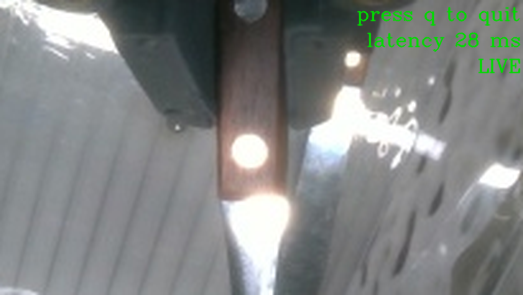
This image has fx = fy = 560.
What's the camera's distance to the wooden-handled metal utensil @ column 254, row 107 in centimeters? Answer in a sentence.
The range from the camera to the wooden-handled metal utensil @ column 254, row 107 is 9.1 cm.
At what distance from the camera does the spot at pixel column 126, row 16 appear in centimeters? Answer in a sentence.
The depth at the spot at pixel column 126, row 16 is 7.2 cm.
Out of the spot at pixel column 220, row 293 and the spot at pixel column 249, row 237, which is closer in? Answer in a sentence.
Comparing the spot at pixel column 220, row 293 and the spot at pixel column 249, row 237, the smaller distance from the camera belongs to the spot at pixel column 249, row 237.
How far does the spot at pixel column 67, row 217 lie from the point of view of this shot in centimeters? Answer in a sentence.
Relative to the camera, the spot at pixel column 67, row 217 sits at a depth of 19.1 cm.
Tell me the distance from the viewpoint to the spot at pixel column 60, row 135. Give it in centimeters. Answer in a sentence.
In this image, the depth of the spot at pixel column 60, row 135 is roughly 18.2 cm.
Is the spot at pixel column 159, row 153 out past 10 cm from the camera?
yes
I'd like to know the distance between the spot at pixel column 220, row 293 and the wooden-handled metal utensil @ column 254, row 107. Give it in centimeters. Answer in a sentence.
The vector from the spot at pixel column 220, row 293 to the wooden-handled metal utensil @ column 254, row 107 has a length of 12.4 cm.
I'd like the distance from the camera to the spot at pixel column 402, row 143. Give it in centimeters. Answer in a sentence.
The depth at the spot at pixel column 402, row 143 is 17.8 cm.
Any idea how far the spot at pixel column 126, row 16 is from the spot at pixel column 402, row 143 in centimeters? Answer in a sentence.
A string stretched from the spot at pixel column 126, row 16 to the spot at pixel column 402, row 143 would measure 12.4 cm.
